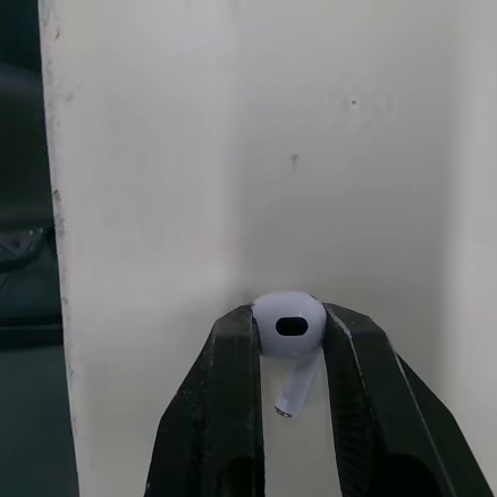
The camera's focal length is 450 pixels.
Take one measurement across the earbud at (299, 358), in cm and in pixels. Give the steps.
Physical size ≈ 2.5 cm
Edge pixels: (284, 292), (308, 395)
Apparent size = sqrt((308 - 284)^2 + (395 - 292)^2) = 106 px
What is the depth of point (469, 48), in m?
0.09
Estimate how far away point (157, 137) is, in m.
0.10
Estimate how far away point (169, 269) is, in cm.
10.2
